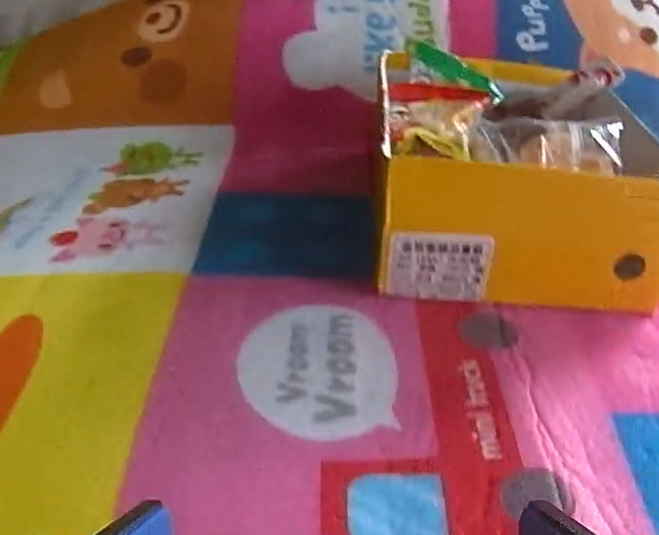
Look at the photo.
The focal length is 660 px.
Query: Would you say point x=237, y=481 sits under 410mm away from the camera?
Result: yes
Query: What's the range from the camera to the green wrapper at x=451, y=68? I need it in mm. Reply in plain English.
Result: It's 429mm away.
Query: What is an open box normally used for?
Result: Holding and storing items.
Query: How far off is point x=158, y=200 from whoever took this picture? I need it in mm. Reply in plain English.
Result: It's about 413mm away.
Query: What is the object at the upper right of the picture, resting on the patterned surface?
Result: It is an open yellow box containing packaged items.
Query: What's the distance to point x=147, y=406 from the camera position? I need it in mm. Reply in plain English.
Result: About 260mm from the camera.
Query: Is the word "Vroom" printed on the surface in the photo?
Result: Yes, the word "Vroom" is printed on it.
